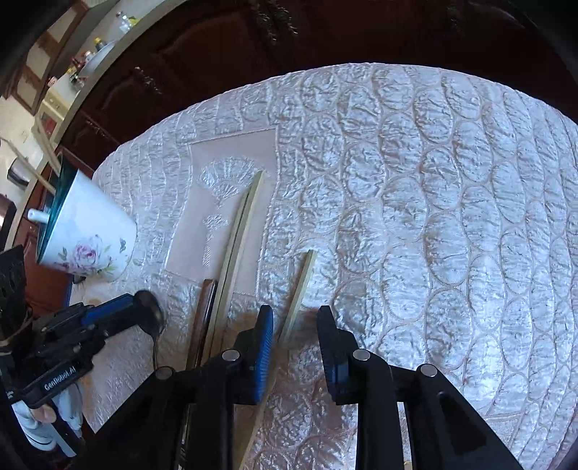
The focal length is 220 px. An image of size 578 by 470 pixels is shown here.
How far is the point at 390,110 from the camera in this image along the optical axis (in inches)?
4.69

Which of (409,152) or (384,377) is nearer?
(384,377)

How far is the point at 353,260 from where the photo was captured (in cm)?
12.7

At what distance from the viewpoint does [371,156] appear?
0.133 m

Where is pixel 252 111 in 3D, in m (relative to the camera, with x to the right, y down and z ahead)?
(-0.032, -0.120, 0.155)

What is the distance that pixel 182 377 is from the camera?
0.216 ft

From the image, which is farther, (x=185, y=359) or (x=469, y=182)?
(x=185, y=359)

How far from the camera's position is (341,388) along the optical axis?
6.8 centimetres

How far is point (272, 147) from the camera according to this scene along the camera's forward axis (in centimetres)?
15.8

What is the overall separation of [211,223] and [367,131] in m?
0.138

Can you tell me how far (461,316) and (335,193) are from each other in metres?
0.111

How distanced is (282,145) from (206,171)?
8.0 cm

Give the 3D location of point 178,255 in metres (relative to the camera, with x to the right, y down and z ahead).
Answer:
(-0.097, -0.001, 0.175)

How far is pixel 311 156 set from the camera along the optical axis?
0.488 ft

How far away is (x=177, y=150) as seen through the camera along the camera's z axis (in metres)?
0.194

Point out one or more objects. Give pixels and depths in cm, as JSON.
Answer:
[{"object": "quilted white tablecloth", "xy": [415, 203], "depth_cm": 12.2}, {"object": "single pale chopstick", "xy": [298, 289], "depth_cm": 13.3}, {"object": "embroidered fan panel", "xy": [224, 203], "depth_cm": 17.3}, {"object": "dark brown stick", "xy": [204, 315], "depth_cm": 14.6}]

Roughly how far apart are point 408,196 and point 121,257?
284 millimetres
